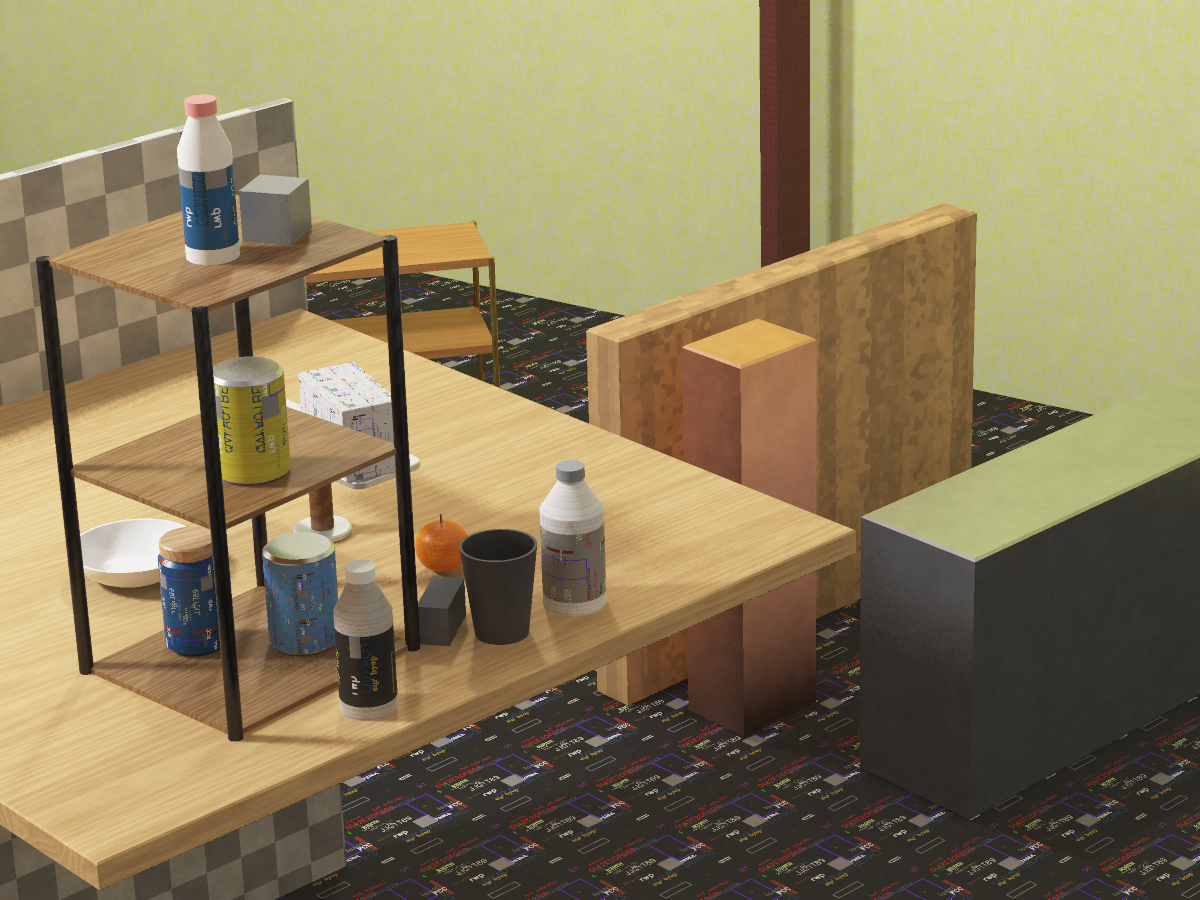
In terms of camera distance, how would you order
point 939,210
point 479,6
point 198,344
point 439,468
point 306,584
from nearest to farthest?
1. point 198,344
2. point 306,584
3. point 439,468
4. point 939,210
5. point 479,6

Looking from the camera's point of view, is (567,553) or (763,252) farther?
(763,252)

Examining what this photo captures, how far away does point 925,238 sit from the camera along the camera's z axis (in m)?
5.060

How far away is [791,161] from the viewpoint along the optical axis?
19.328 feet

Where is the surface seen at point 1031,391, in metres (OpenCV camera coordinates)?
(0.839, -0.114, 5.985)

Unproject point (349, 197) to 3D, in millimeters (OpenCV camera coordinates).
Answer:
(-554, -558, 6803)

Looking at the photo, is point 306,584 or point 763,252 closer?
point 306,584

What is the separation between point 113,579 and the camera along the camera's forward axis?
3.293 meters

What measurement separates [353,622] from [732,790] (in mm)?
1726

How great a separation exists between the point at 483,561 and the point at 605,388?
157.3 cm

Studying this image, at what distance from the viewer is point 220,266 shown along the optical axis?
294.1cm

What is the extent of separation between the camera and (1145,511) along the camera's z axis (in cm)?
461.6

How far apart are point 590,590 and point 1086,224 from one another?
9.111ft

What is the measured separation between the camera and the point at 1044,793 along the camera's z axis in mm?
4596

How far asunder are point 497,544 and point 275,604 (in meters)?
0.241

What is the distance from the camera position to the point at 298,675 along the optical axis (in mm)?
3118

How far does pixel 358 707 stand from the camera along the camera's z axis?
303.3 cm
